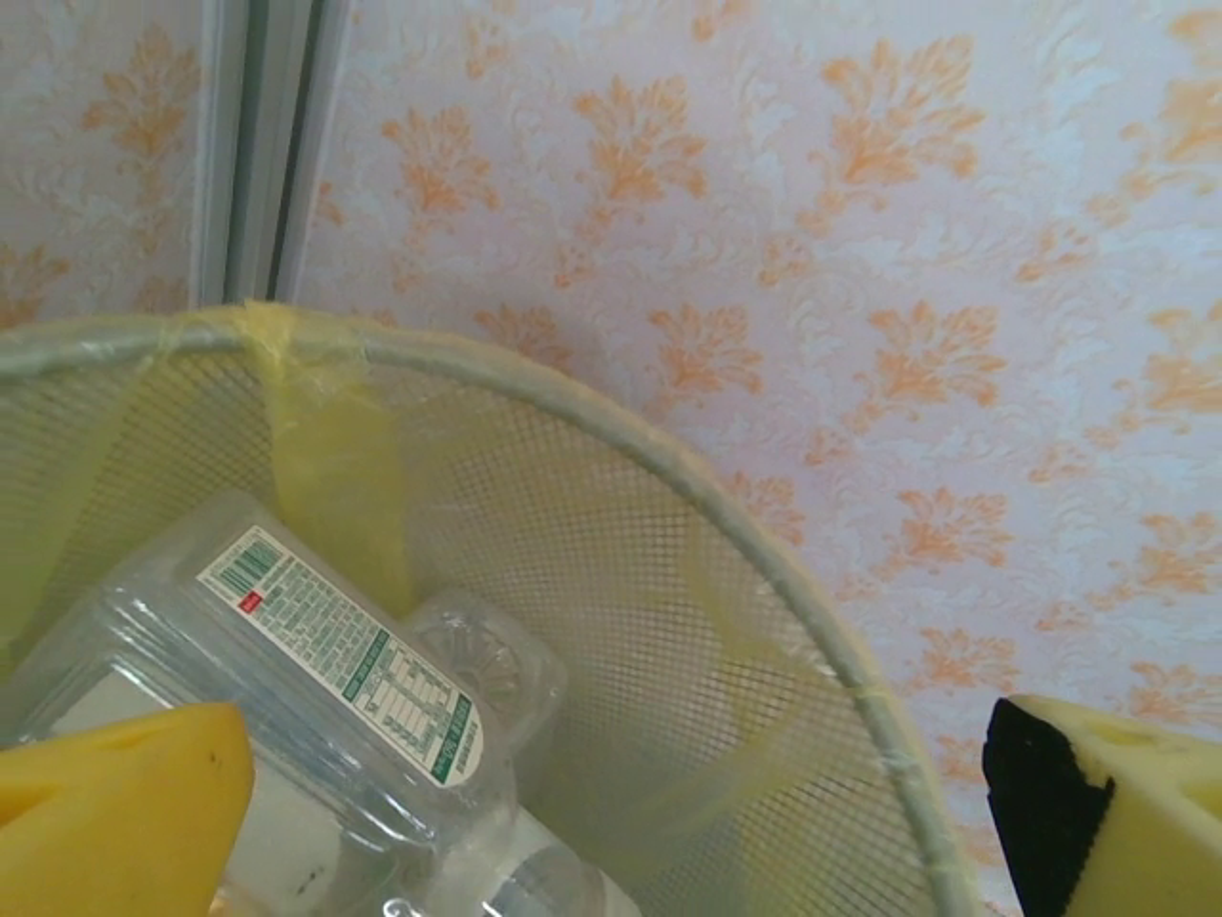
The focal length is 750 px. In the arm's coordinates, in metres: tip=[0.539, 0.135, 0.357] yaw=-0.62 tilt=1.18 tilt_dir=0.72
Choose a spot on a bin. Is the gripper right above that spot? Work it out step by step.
Bin: pixel (764, 631)
Where the gripper would land: (396, 872)
Error right in the picture ≈ 0.079 m
Error up in the picture ≈ 0.058 m
Picture right, in the arm's axes = (cos(yaw), sin(yaw)) = (cos(-0.62), sin(-0.62)) = (0.814, -0.581)
Picture up, in the arm's axes = (-sin(yaw), cos(yaw)) = (0.581, 0.814)
Move = error right · picture right + error up · picture up = 0.079 · (0.814, -0.581) + 0.058 · (0.581, 0.814) = (0.098, 0.001) m
New position = tip + move = (0.539, 0.135) + (0.098, 0.001) = (0.637, 0.136) m
Distance to move = √(0.098² + 0.001²) = 0.098 m
Lined up (within 0.02 m)? 0.098 ≥ 0.02, so no
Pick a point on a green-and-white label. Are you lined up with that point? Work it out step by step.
Green-and-white label: pixel (325, 669)
Where the gripper would land: (396, 872)
Error right in the picture ≈ -0.028 m
Error up in the picture ≈ 0.032 m
Picture right, in the arm's axes = (cos(yaw), sin(yaw)) = (cos(-0.62), sin(-0.62)) = (0.814, -0.581)
Picture up, in the arm's axes = (-sin(yaw), cos(yaw)) = (0.581, 0.814)
Move = error right · picture right + error up · picture up = -0.028 · (0.814, -0.581) + 0.032 · (0.581, 0.814) = (-0.004, 0.042) m
New position = tip + move = (0.539, 0.135) + (-0.004, 0.042) = (0.535, 0.177) m
Distance to move = √((-0.004)² + 0.042²) = 0.042 m
Lined up (within 0.02 m)? 0.042 ≥ 0.02, so no
